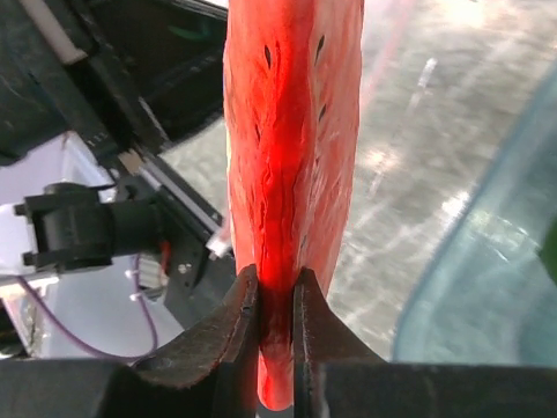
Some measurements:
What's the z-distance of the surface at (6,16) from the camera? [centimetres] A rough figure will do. It's about 15 cm away.
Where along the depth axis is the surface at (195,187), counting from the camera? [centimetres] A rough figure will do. 50 cm or so.
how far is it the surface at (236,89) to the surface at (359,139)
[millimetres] About 236 mm apart.
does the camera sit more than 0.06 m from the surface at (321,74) yes
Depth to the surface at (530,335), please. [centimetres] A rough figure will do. The surface at (530,335) sits about 26 cm away.
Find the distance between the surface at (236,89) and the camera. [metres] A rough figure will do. The depth is 0.12 m.
